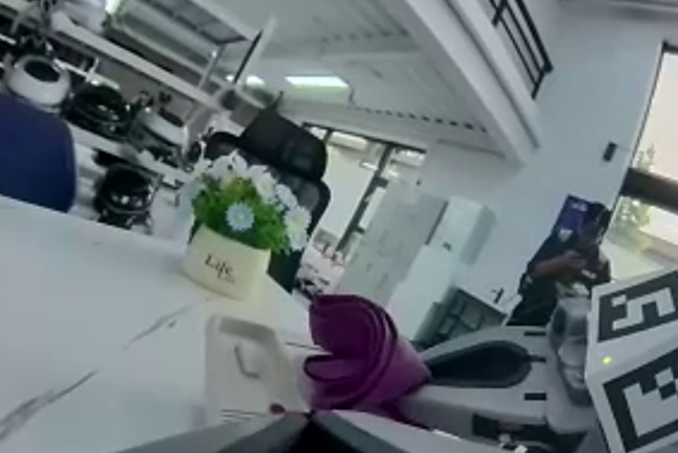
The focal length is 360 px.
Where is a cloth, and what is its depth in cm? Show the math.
Pixel: (362, 353)
Endpoints: (318, 350), (423, 361)
Span in pixels = sqrt((423 - 318)^2 + (361 - 350)^2) = 106 px
Physical span: about 7.2 cm
Distance from the camera = focal length * physical span / span in pixels = 360 * 7.2 / 106 = 24.5 cm
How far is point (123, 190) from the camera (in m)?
1.772
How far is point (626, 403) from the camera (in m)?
0.128
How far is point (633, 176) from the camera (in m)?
3.065
